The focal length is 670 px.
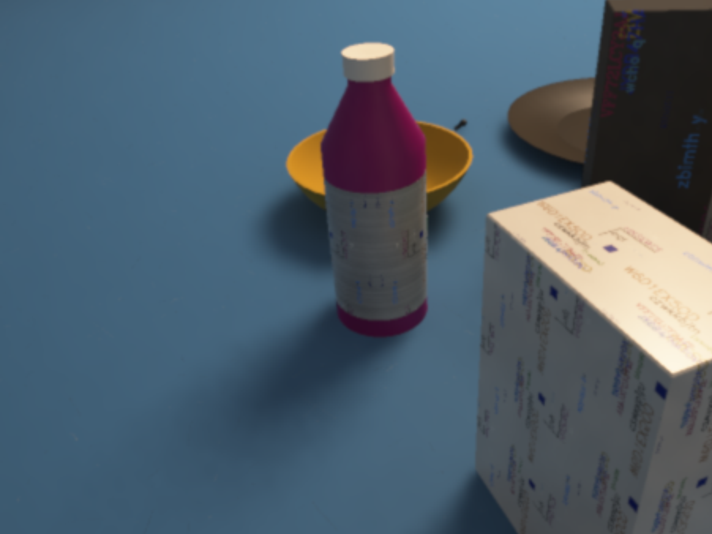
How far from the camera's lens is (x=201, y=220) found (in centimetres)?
60.7

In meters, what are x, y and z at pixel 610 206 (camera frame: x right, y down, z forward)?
(0.105, -0.025, 0.272)

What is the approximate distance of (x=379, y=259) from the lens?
42.2 centimetres

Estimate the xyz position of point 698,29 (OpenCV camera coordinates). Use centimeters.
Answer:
(23.2, -16.1, 44.1)

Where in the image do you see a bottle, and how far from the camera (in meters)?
(376,199), 0.397 meters

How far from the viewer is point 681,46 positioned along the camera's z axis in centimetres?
45.0

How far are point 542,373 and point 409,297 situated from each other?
18.6 centimetres

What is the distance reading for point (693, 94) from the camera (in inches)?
18.37

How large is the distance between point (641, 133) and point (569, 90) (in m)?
0.308

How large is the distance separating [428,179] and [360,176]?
0.801 ft

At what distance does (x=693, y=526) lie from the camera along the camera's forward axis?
252mm

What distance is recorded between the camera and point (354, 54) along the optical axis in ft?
1.230

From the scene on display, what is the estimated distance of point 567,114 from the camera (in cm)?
74.3

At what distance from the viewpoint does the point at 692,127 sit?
480 millimetres

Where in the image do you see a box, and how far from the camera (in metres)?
(667, 98), 0.472 metres
